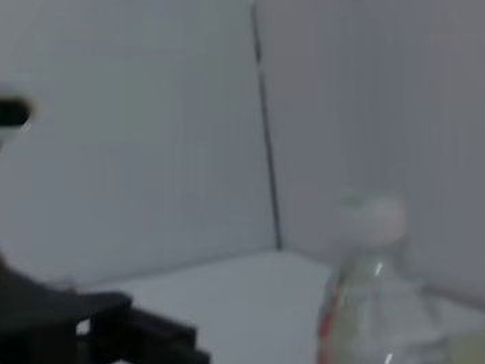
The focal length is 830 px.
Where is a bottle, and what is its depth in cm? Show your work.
Pixel: (382, 346)
Edges: (318, 334), (440, 322)
Size in pixels = sqrt((440 - 318)^2 + (334 - 322)^2) = 123 px
Actual size ≈ 5.3 cm
Distance from the camera = focal length * actual size / size in pixels = 830 * 5.3 / 123 = 35.8 cm
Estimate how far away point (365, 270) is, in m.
0.368
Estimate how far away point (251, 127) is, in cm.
100.0
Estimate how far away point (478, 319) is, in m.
0.720
